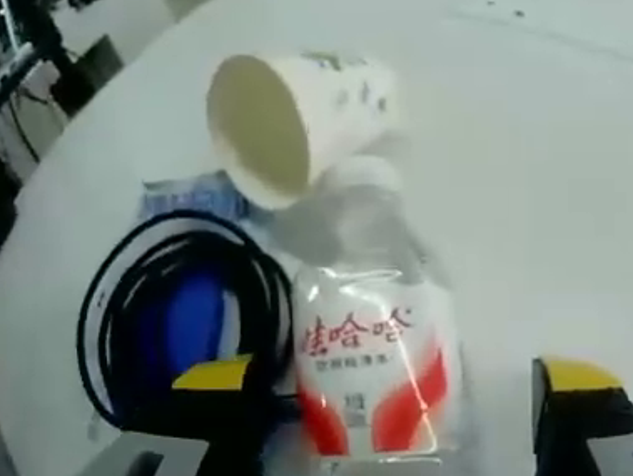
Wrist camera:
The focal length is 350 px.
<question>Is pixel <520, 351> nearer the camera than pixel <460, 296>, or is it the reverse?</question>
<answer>pixel <520, 351></answer>
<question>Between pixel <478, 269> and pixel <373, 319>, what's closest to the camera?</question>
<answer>pixel <373, 319></answer>
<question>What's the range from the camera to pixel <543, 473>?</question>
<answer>2.5 inches</answer>
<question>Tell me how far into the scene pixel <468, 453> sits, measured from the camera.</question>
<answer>4.2 inches</answer>
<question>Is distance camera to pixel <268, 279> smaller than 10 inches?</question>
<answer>yes</answer>
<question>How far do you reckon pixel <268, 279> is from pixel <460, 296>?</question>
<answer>3.3 inches</answer>
